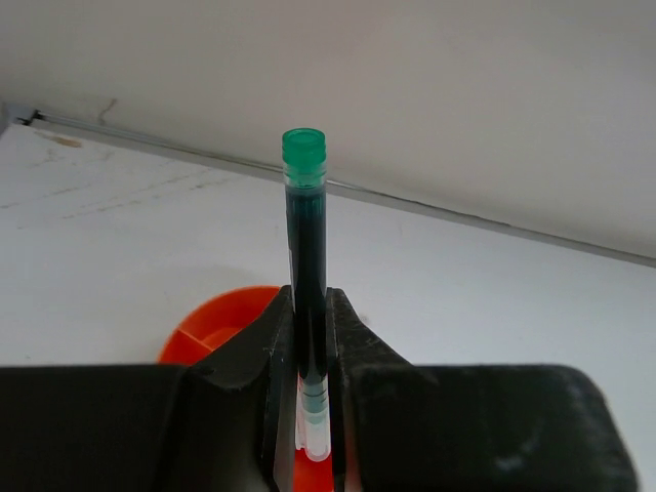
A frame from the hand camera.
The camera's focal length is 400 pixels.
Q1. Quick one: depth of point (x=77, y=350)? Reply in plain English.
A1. Seen from the camera, point (x=77, y=350) lies at a depth of 32.8cm.

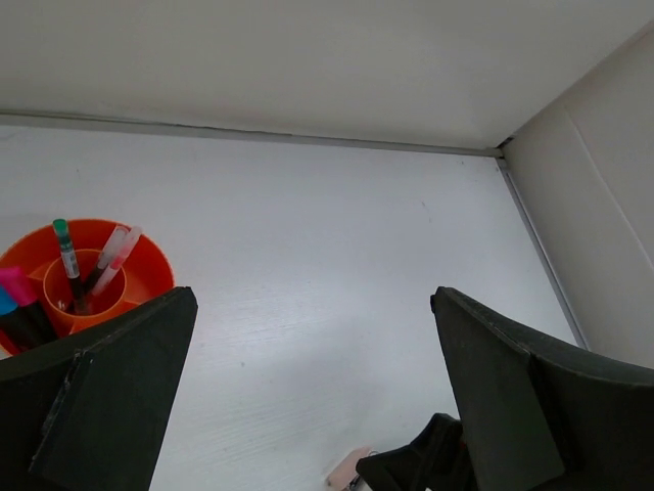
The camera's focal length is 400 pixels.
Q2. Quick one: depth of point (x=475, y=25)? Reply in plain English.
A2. Seen from the camera, point (x=475, y=25) lies at a depth of 55.2cm.

